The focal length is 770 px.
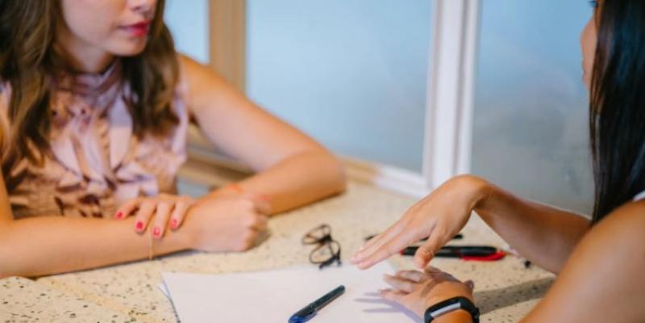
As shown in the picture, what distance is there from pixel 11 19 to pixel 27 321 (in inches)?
22.7

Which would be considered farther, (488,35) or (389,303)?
(488,35)

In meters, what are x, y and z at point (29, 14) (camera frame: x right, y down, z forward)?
(-0.49, -0.24, 1.28)

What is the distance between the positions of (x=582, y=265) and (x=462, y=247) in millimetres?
485

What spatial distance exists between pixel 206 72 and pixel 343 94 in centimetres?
36

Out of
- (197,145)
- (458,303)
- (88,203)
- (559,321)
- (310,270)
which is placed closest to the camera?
(559,321)

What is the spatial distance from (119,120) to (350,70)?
55cm

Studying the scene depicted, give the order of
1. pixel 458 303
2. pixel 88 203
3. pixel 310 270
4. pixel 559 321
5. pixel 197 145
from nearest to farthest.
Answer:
pixel 559 321 < pixel 458 303 < pixel 310 270 < pixel 88 203 < pixel 197 145

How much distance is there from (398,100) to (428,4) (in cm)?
22

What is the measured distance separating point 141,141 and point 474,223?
2.08 ft

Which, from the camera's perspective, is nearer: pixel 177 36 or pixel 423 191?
pixel 423 191

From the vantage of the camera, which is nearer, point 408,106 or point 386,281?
point 386,281

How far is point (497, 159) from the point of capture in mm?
1461

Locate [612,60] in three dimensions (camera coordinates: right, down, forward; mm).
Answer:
(295, -103, 780)

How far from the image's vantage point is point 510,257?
1.23 m

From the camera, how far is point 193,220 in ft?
4.02

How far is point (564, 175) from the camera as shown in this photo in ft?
4.44

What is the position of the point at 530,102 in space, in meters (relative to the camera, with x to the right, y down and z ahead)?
(0.37, -0.11, 1.38)

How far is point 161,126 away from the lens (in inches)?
57.7

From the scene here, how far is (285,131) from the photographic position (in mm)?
1542

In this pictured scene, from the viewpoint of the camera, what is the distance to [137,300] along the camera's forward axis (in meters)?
1.05

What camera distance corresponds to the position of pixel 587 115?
4.23ft

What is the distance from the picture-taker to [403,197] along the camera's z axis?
1.57 meters
